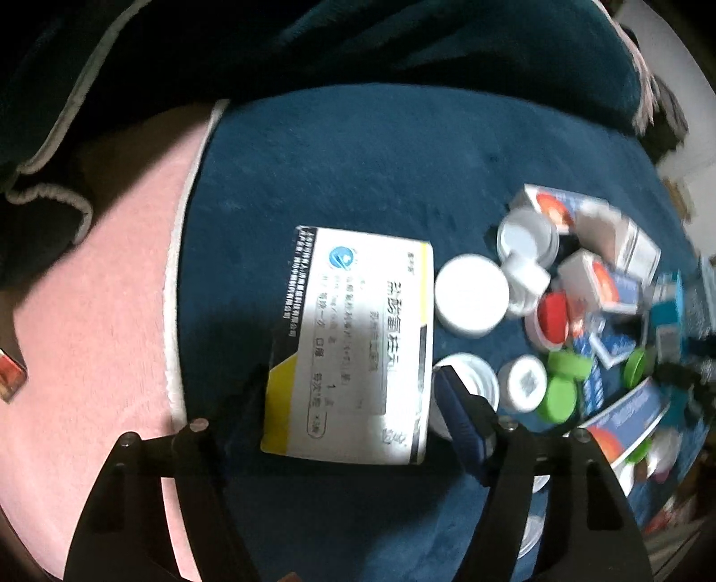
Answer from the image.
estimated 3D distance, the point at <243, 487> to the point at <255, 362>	60 mm
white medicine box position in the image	<358, 323>
